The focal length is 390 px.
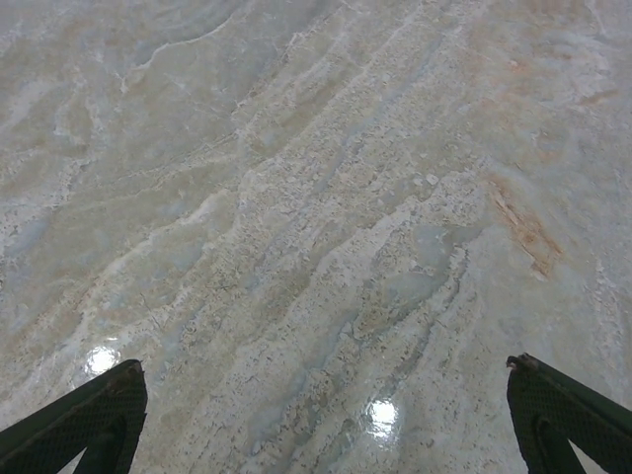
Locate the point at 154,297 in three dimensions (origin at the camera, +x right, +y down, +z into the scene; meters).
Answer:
(-0.070, 0.025, 0.163)

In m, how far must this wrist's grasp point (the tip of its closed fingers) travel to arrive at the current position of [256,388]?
0.06

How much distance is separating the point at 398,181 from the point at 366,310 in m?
0.07

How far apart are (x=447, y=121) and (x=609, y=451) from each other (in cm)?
17.9

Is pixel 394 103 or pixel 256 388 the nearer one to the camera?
pixel 256 388

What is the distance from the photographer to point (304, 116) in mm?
210

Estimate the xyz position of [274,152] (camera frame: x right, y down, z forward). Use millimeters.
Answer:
(-24, -44, 199)

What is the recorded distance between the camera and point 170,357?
15.2 centimetres

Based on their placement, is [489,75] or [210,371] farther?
[489,75]

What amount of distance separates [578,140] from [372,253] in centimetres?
13.5

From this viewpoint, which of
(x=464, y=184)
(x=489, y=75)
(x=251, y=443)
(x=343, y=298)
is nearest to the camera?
(x=251, y=443)

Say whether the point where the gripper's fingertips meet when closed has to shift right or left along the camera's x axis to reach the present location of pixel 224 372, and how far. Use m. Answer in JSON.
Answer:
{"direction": "left", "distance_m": 0.039}

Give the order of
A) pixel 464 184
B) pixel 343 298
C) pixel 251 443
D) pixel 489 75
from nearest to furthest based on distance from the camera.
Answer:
pixel 251 443, pixel 343 298, pixel 464 184, pixel 489 75

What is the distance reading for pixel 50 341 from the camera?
154 mm

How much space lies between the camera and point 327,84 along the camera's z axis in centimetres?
22.2

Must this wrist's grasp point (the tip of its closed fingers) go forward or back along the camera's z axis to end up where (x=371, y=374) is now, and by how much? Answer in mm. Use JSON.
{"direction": "forward", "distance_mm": 57}

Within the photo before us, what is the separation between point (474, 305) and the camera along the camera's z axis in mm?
165

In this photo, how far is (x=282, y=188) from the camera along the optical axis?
189 mm

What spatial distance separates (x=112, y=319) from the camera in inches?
6.24

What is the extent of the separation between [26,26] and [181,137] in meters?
0.14

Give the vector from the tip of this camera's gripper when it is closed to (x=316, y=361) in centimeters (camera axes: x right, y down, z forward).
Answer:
(-0.3, 1.4, 5.8)

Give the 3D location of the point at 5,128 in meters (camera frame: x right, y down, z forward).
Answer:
(-0.165, -0.057, 0.201)

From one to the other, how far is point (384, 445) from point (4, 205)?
19.9 cm

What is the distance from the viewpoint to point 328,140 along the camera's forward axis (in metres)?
0.20

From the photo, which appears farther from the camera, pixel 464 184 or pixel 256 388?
pixel 464 184

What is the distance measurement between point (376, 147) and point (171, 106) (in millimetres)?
114

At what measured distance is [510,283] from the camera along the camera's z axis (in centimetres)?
17.0
